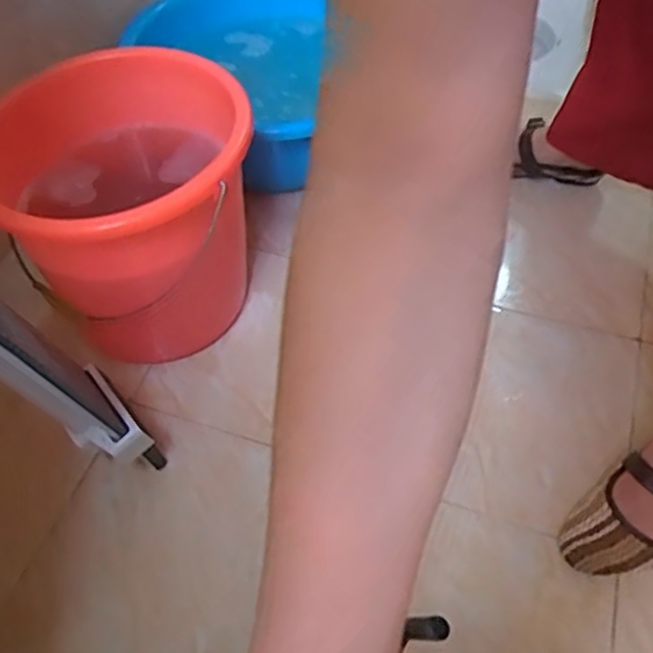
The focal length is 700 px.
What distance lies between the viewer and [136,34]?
112.6cm

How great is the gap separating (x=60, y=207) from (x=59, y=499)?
356 millimetres

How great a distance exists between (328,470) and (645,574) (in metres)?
0.63

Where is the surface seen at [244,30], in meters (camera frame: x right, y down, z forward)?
(-0.151, -0.541, 1.253)

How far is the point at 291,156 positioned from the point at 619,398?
60.9 cm

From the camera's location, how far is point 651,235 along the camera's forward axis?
1074 mm

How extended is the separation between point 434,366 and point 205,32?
1125mm

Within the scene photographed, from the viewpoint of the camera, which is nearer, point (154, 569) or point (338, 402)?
point (338, 402)

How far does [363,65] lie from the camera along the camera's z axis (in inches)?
9.16

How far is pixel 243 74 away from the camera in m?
1.22

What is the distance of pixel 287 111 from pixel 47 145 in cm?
43.1

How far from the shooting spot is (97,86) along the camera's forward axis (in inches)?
33.39

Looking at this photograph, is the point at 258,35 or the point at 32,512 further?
the point at 258,35

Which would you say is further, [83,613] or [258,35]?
[258,35]

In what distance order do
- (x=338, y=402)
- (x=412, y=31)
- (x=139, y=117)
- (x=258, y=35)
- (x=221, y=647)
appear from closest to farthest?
1. (x=412, y=31)
2. (x=338, y=402)
3. (x=221, y=647)
4. (x=139, y=117)
5. (x=258, y=35)

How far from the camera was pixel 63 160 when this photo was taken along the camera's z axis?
0.85m

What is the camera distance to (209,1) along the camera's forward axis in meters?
1.23

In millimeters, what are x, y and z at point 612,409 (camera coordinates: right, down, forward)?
(392, 112, 994)

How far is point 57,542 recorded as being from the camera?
2.643ft

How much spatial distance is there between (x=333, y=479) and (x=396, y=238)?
9.0 centimetres

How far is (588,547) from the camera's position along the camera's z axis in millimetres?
751

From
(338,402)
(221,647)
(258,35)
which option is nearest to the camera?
(338,402)

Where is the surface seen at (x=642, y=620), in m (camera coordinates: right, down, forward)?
(0.315, 0.293, 0.732)
